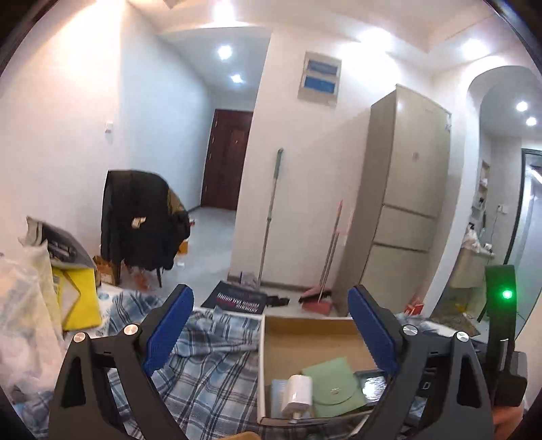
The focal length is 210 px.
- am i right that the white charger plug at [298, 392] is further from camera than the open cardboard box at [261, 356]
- No.
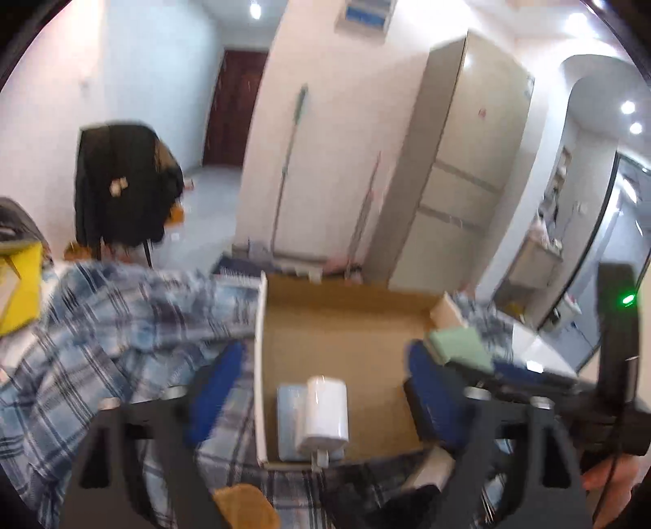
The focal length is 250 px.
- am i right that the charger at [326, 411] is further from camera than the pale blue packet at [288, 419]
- No.
